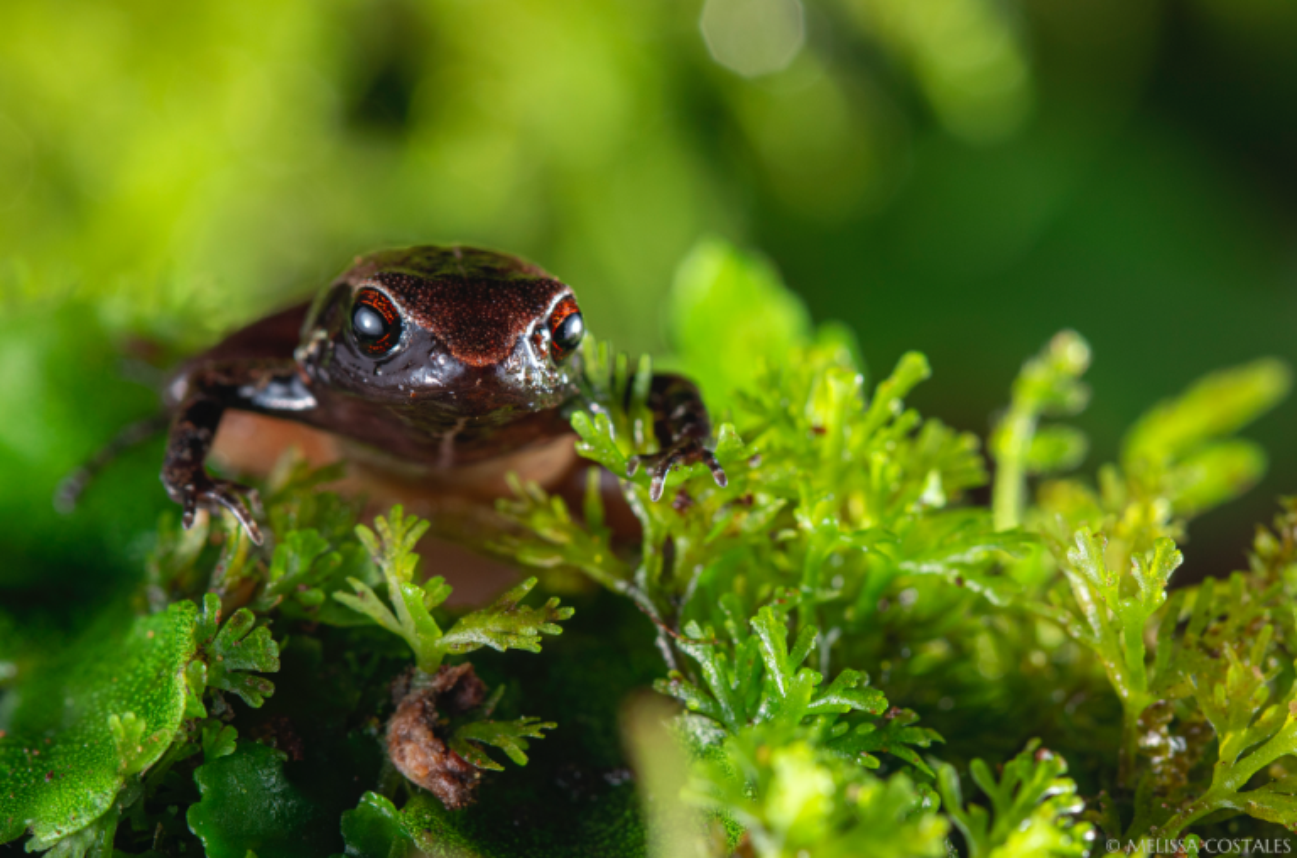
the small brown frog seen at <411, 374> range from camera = 36 mm
